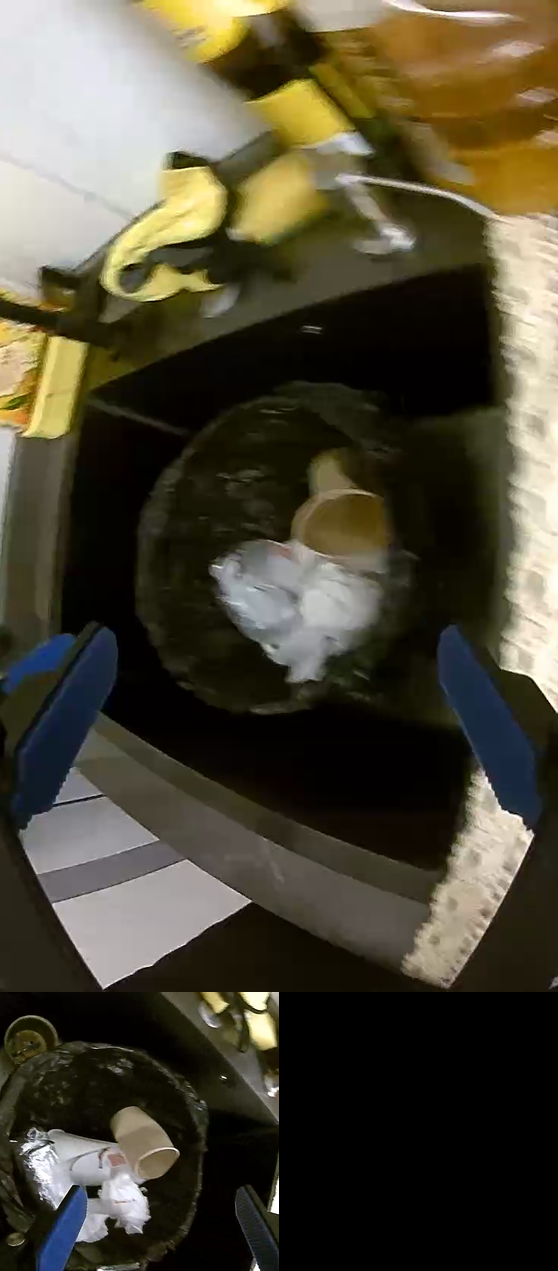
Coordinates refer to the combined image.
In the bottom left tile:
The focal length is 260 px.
the tan paper cup located at (142, 1142) end-to-end length ... 105 mm
the tan paper cup located at (142, 1142) width, estimated ... 61 mm
straight-line distance the tan paper cup located at (142, 1142) to the drain strainer located at (30, 1040) ... 220 mm
the tan paper cup located at (142, 1142) z distance from camera ... 304 mm
